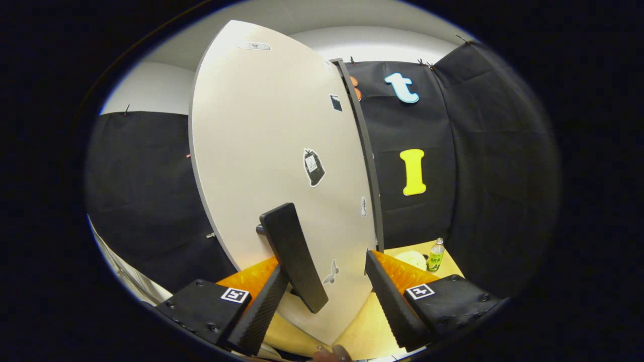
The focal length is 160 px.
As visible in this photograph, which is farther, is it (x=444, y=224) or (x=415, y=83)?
(x=444, y=224)

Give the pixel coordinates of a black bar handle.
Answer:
(293, 256)

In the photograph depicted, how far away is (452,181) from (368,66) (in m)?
0.995

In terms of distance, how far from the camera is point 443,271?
46.9cm

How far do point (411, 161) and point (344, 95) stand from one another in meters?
0.684

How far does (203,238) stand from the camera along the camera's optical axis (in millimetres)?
868

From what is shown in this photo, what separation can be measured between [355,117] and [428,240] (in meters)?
1.050

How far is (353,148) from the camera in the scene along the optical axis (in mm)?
336

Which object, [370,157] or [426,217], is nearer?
[370,157]

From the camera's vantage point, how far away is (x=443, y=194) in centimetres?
85.5

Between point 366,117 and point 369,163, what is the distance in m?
0.592

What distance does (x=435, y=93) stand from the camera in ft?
2.336

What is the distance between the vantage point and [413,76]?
71.4 centimetres

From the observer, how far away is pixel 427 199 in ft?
2.883

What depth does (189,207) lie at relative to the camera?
0.831 m

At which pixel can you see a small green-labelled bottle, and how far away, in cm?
[435, 255], 48.2 cm

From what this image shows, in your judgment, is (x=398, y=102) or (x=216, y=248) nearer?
(x=398, y=102)

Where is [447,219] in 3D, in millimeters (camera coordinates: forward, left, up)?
(880, -820, -252)

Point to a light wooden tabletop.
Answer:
(367, 327)

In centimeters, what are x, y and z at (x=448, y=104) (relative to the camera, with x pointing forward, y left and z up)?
(69.0, -77.6, 60.5)
